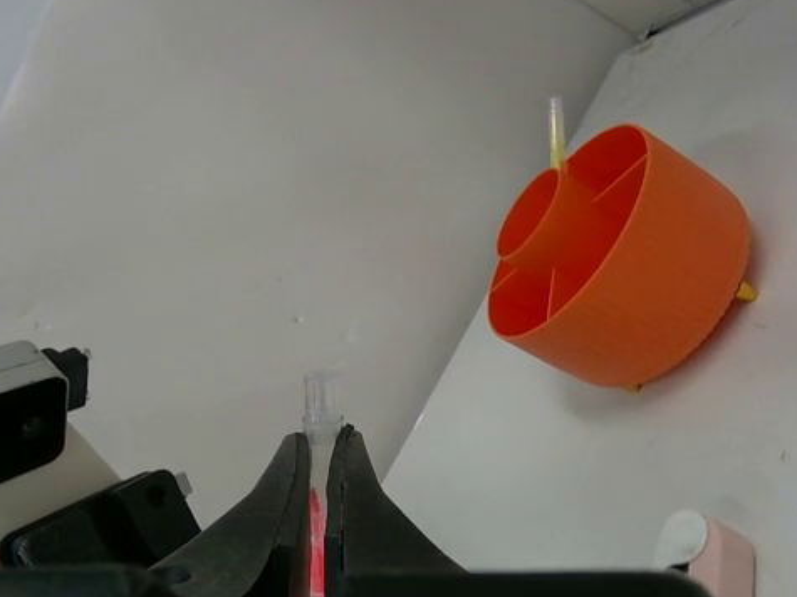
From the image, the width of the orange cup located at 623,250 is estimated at 14.0 centimeters.
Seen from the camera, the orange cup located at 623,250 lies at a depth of 33.9 centimeters.
